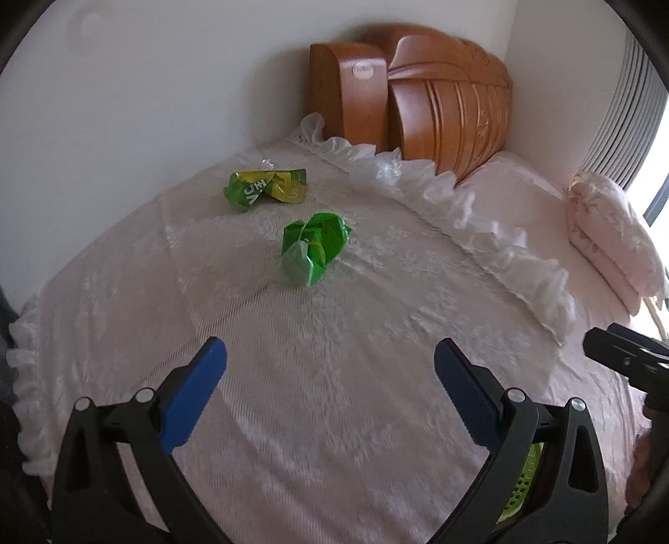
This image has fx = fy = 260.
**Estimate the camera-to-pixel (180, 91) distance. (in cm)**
Approx. 27.2 cm

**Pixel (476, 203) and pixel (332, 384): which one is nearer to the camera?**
Pixel (332, 384)

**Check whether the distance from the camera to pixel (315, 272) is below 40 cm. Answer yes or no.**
Yes

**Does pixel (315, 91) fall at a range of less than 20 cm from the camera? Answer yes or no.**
No

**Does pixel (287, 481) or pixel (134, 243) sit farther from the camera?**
Pixel (134, 243)

